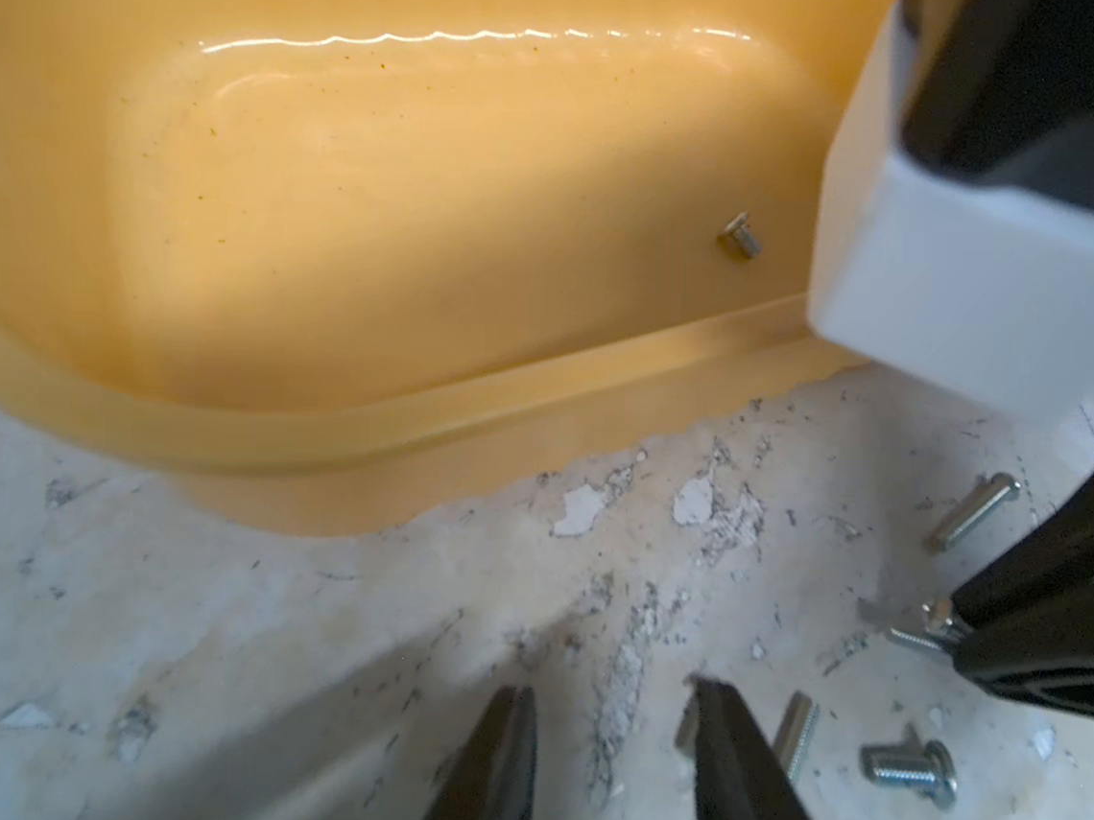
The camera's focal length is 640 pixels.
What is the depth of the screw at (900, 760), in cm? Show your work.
Real size ≈ 2.0 cm
Endpoints: (865, 747), (956, 782)
Apparent size = √((956 − 865)² + (782 − 747)²) = 97 px
Distance = focal length × real size / apparent size = 640 × 2.0 / 97 = 13.2 cm
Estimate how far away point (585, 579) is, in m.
0.138
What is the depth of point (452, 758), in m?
0.117
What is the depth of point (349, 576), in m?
0.127
